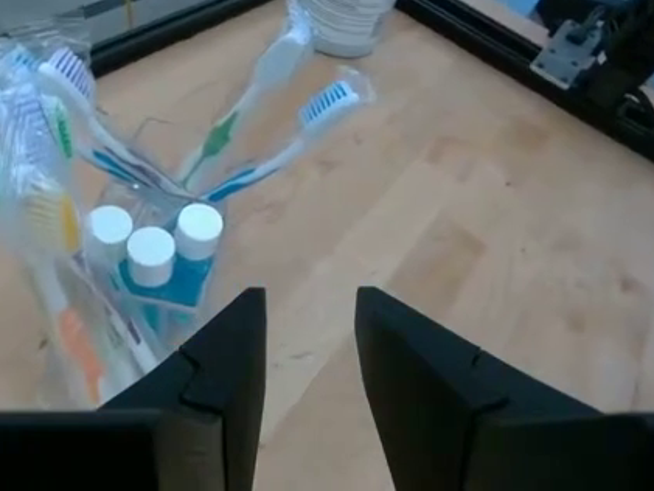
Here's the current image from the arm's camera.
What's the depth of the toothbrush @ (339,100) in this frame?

The depth is 22.0 cm.

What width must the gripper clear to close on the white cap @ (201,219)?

About 2.1 cm.

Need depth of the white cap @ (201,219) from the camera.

The white cap @ (201,219) sits about 25.0 cm away.

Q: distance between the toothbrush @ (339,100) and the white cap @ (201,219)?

That's roughly 8.8 cm.

